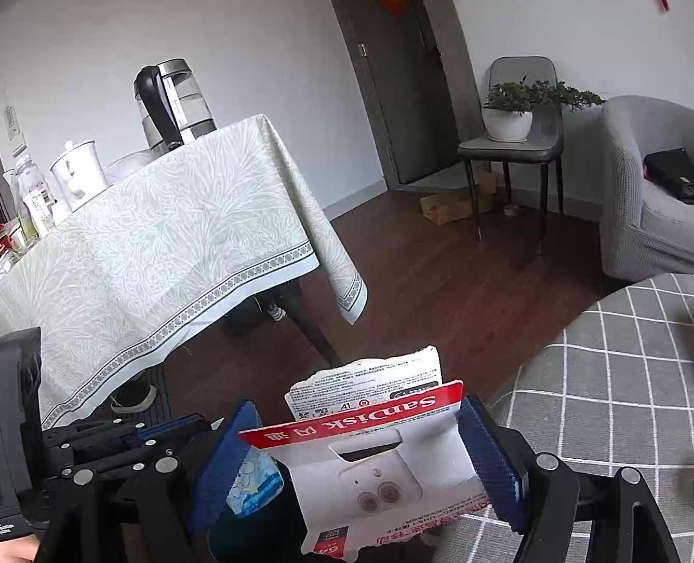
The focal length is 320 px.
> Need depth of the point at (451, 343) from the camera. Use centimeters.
roughly 90.1 centimeters
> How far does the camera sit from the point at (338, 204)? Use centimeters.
roughly 212.1 centimeters
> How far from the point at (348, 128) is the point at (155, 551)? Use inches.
roughly 88.7 inches
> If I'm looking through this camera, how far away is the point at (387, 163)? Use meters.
roughly 2.255 meters
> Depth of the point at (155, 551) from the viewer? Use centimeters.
roughly 3.7 centimeters
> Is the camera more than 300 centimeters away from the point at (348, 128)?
no
